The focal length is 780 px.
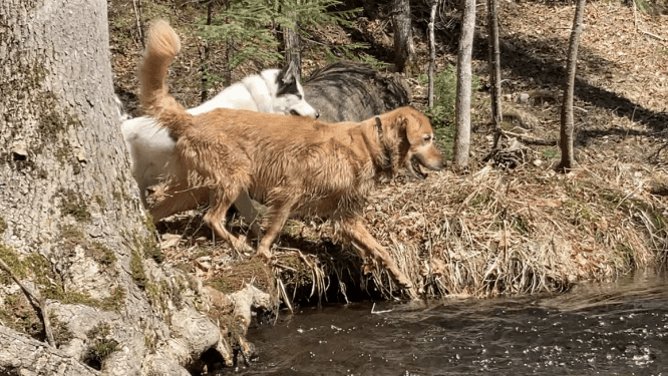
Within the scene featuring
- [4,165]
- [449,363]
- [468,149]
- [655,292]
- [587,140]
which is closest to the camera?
[4,165]

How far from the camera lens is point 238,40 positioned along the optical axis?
10.4m

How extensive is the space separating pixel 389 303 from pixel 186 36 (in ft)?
32.1

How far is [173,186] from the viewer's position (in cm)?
774

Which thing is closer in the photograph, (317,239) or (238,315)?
(238,315)

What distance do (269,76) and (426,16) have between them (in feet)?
32.9

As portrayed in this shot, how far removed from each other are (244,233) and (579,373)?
3965 millimetres

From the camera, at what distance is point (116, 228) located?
17.6 ft

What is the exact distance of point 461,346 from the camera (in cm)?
637

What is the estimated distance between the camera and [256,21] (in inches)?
385

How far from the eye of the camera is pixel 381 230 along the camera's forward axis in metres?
8.40

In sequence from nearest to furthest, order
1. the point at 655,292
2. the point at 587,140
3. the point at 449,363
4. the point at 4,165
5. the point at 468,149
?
the point at 4,165
the point at 449,363
the point at 655,292
the point at 468,149
the point at 587,140

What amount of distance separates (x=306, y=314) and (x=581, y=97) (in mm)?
9914

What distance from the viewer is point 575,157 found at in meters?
11.1

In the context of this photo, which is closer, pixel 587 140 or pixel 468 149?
pixel 468 149

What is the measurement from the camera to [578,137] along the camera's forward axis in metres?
13.4

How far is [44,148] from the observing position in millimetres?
5125

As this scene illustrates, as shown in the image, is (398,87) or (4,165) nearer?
(4,165)

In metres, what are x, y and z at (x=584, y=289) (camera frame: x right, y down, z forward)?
(2.58, 1.05, 8.06)

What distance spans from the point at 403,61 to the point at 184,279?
11214mm

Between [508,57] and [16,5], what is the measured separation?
13520mm

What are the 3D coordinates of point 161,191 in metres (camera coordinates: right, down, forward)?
(-1.76, 0.03, 7.91)

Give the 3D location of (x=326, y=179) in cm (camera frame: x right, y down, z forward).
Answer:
(-7, -8, 754)
